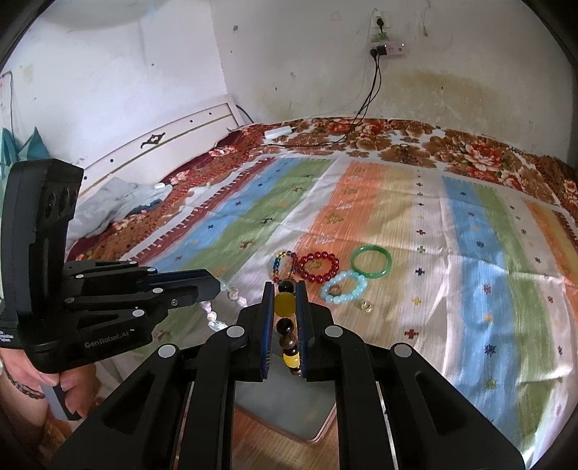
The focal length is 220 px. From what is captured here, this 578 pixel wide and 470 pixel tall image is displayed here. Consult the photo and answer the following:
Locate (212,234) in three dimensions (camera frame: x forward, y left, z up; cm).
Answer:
(49.4, 17.5, 0.7)

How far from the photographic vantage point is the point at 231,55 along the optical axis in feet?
3.217

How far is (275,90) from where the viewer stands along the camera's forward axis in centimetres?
104.6

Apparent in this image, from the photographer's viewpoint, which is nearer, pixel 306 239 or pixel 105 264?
pixel 105 264

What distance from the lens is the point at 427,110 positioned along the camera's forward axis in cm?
73.3

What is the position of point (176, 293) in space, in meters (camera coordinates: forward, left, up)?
(0.126, 0.071, -0.036)

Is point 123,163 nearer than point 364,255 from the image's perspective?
No

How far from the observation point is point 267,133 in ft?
3.456

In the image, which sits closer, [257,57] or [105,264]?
[105,264]

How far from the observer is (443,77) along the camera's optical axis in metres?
0.589

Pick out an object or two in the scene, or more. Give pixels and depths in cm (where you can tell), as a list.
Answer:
- grey tray [289,405]: 19.8 cm
- dark-and-yellow bead bracelet [285,302]
- headboard [163,145]: 88.2 cm

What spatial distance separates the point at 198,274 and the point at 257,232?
12.58 inches

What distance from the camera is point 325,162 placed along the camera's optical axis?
0.724 metres

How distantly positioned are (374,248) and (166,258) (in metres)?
0.431

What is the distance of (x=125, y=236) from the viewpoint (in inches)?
20.59

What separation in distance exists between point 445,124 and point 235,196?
37.66 inches

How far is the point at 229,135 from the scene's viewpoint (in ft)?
3.653

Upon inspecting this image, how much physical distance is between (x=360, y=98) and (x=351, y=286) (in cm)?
94.4
